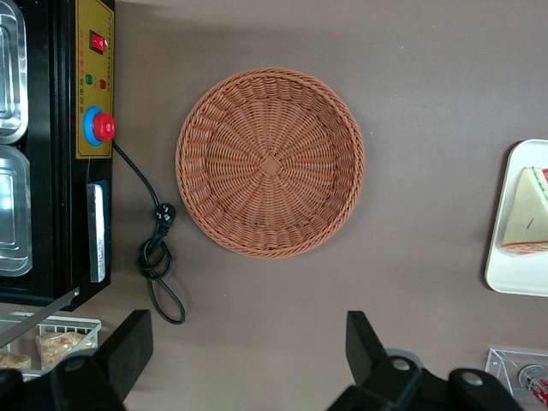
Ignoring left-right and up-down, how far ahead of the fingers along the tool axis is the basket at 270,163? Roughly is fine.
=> The axial distance from the jaws to the basket at 270,163 is 0.40 meters.
